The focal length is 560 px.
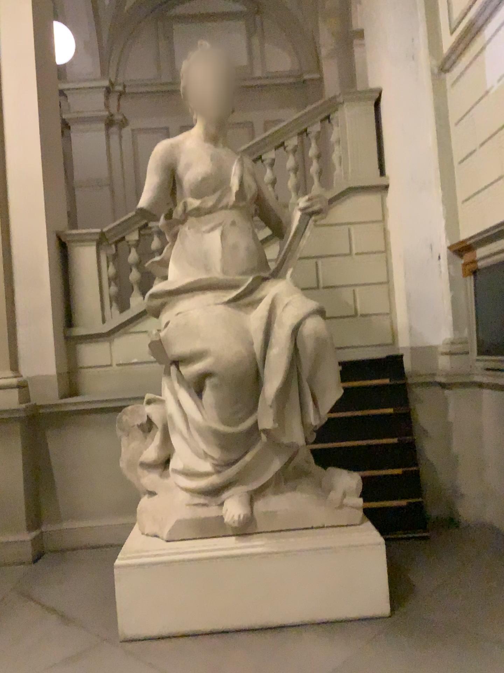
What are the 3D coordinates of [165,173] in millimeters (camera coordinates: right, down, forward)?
(-565, -1026, 3697)

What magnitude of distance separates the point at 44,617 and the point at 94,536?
4.05 ft

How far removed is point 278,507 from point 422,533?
5.74 ft

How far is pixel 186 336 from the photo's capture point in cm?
330

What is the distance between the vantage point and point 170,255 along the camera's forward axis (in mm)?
3689

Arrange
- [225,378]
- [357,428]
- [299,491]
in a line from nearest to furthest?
[225,378]
[299,491]
[357,428]

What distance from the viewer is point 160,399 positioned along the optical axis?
3.72 meters

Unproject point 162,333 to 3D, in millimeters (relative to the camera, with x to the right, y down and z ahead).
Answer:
(-535, 29, 3396)

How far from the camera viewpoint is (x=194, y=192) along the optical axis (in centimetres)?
368

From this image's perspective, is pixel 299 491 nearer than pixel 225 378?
No

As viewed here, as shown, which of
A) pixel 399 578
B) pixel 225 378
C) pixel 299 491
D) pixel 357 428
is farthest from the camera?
pixel 357 428

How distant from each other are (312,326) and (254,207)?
1265mm

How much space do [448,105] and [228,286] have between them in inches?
106

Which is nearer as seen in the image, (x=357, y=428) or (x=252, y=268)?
(x=252, y=268)

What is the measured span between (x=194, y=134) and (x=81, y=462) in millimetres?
2960

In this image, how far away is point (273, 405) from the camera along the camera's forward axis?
3160 millimetres

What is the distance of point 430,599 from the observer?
3.45 metres

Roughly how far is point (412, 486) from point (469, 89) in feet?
10.7

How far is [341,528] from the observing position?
11.2 ft

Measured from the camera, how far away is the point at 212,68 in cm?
368

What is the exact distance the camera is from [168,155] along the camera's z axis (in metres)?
3.72

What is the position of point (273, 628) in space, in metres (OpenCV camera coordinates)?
(0.13, 1.73, 3.24)

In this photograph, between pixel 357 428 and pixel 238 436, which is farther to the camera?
pixel 357 428
